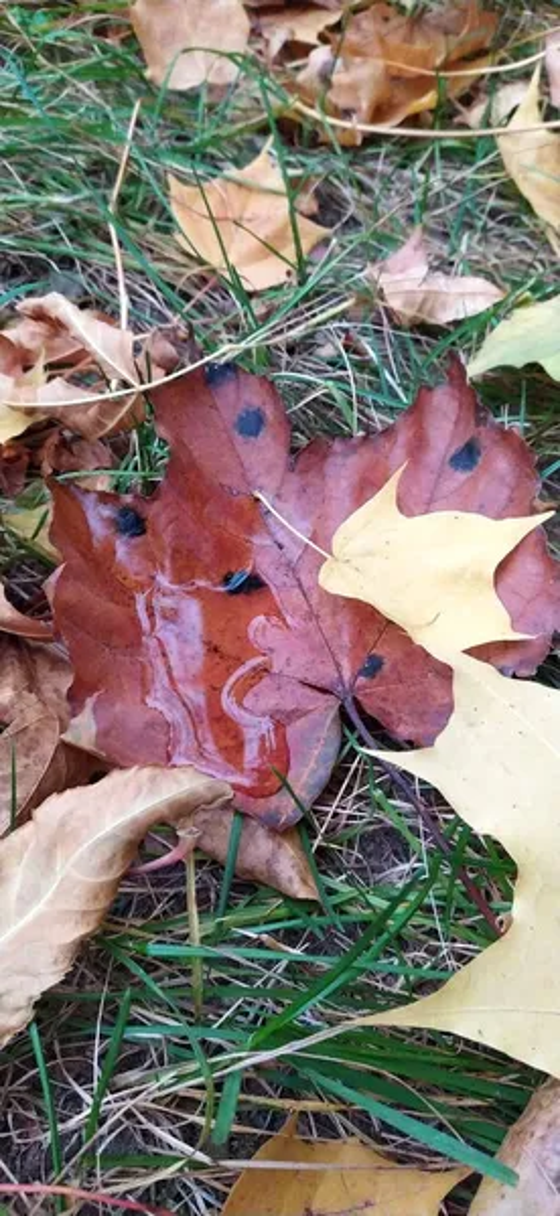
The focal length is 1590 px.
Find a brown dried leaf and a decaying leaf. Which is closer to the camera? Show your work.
Brown dried leaf: at (244, 223), depth ≈ 60.1 cm
Decaying leaf: at (335, 1182), depth ≈ 39.9 cm
Comparison: 39.9 < 60.1
Closer to the camera: decaying leaf
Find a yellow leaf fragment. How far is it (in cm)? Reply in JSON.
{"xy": [427, 570], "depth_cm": 44.6}
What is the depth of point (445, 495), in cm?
47.1
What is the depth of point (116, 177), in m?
0.62
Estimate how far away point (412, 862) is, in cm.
45.7
